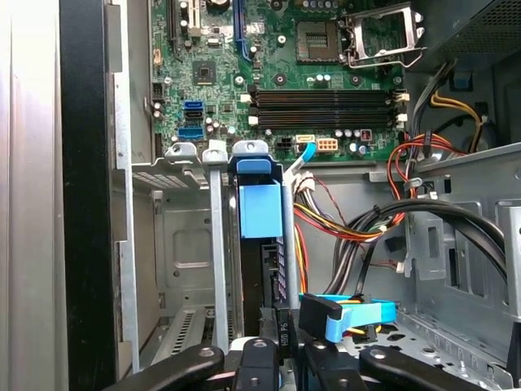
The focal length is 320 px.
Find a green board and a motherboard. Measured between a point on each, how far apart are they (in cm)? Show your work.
Green board: at (275, 59), depth ≈ 31.2 cm
Motherboard: at (247, 69), depth ≈ 30.8 cm
Gap across the image ≈ 3.0 cm
Depth gap = 31.2 - 30.8 = 0.4 cm
Distance = √(gap across the image² + depth gap²) = √(3.0² + 0.4²) = 3.0 cm
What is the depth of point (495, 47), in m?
0.294
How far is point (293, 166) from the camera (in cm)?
25.7
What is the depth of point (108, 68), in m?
0.143
